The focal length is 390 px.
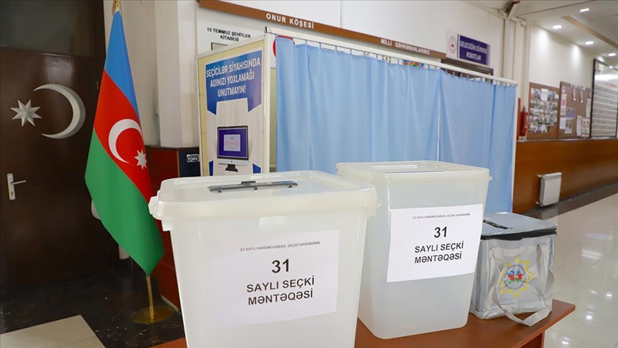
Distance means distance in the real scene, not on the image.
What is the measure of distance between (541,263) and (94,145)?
2.22 metres

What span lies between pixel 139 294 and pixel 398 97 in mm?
2329

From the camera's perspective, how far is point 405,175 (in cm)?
83

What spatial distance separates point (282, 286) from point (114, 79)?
1.99m

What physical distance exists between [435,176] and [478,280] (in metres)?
0.34

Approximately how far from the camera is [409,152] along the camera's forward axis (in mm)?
2623

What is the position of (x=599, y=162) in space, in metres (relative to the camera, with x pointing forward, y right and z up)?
(7.64, 5.73, 0.23)

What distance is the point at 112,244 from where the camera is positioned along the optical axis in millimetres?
3377

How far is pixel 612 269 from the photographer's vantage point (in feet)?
11.0

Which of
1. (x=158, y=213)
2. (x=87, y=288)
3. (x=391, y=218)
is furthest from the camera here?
(x=87, y=288)

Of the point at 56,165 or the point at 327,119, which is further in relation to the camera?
the point at 56,165

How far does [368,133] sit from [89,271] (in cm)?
265

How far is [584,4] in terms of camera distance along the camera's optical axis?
15.6 feet

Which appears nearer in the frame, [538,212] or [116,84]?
[116,84]

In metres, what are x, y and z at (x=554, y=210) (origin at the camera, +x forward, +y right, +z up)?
(5.66, 3.59, -0.53)

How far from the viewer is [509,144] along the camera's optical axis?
338 cm

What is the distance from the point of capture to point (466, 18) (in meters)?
4.60

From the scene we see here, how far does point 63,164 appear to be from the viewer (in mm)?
3125

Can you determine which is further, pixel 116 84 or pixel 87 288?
pixel 87 288

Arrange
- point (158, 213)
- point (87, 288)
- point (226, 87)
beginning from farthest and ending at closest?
point (87, 288)
point (226, 87)
point (158, 213)

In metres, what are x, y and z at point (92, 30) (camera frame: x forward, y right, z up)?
(3.21, -1.79, 1.19)

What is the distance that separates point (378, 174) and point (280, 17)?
7.71 ft

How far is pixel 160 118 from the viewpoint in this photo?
276cm
